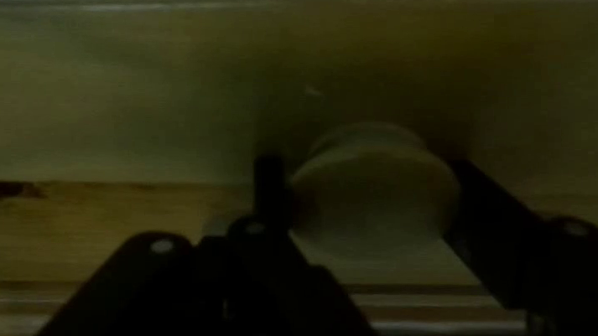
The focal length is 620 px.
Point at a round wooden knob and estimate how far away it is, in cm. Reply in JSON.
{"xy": [373, 216], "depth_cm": 14.6}
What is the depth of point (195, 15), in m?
0.129
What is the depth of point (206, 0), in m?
0.127
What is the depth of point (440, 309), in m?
0.203
